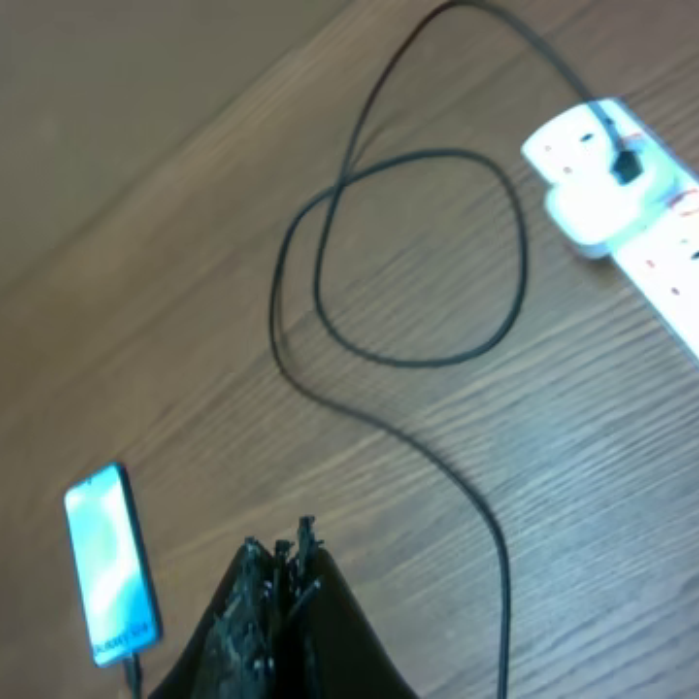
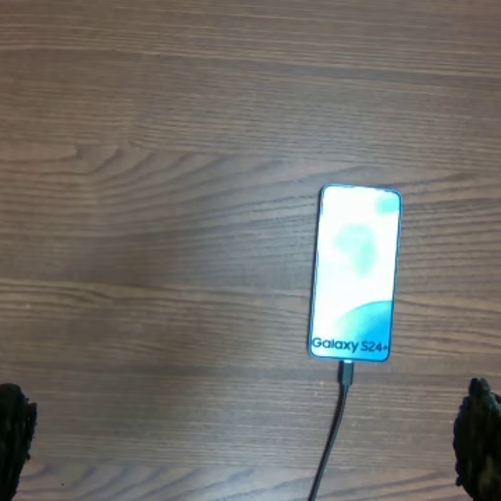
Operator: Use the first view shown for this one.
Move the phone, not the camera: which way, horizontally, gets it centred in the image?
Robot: Right
